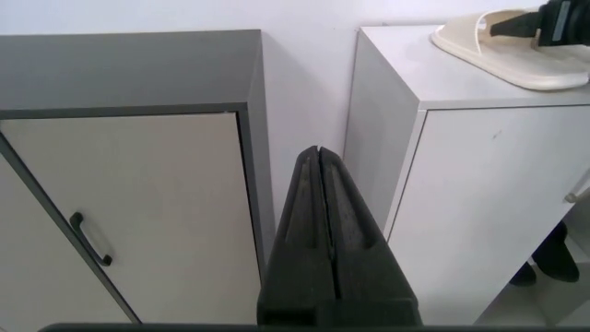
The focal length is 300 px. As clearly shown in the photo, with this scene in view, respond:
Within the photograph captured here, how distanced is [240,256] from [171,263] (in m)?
0.099

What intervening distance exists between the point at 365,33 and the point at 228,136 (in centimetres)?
29.3

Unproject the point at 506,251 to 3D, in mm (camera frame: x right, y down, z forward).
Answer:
(320, 122, 450)

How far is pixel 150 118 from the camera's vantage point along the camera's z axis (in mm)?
286

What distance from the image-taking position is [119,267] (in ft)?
1.447

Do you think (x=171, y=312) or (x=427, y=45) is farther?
(x=171, y=312)

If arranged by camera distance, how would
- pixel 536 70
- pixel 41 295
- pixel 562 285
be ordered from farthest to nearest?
pixel 562 285, pixel 41 295, pixel 536 70

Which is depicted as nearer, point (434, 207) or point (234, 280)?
point (434, 207)

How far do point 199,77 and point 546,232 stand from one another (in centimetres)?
50.2

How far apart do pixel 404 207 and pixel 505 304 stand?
22.89 inches

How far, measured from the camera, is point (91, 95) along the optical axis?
0.302 metres

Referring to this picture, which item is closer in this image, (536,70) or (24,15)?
(536,70)

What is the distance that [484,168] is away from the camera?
1.105ft

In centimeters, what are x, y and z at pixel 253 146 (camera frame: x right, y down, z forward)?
(-3.9, -2.4, 32.2)

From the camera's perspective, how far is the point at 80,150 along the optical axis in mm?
307

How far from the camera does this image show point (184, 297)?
0.498 metres

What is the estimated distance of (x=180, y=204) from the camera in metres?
0.357

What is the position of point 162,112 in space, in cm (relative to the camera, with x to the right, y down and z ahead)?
(-11.9, -5.3, 28.3)

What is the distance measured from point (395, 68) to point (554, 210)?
11.18 inches

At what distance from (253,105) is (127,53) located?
0.200 m

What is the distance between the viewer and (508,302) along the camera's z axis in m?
0.725

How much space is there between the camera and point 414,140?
1.004ft

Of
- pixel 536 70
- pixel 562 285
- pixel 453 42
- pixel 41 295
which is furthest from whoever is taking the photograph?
pixel 562 285
